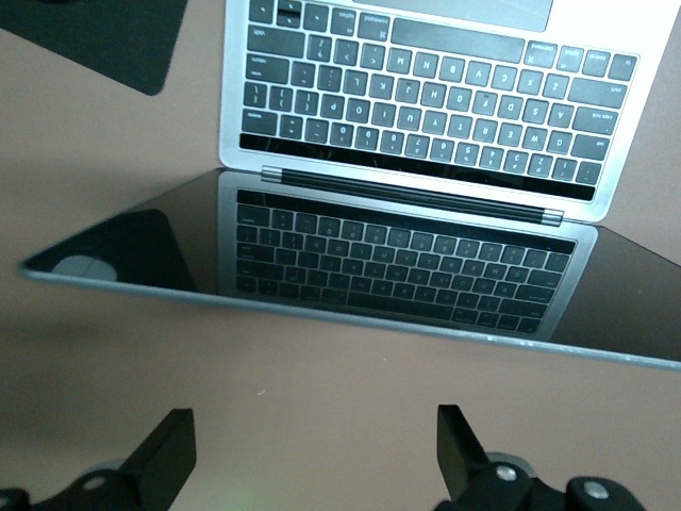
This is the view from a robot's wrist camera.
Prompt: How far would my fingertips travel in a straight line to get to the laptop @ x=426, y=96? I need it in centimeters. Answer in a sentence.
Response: Measured at the fingertips, my distance to the laptop @ x=426, y=96 is 23.2 cm.

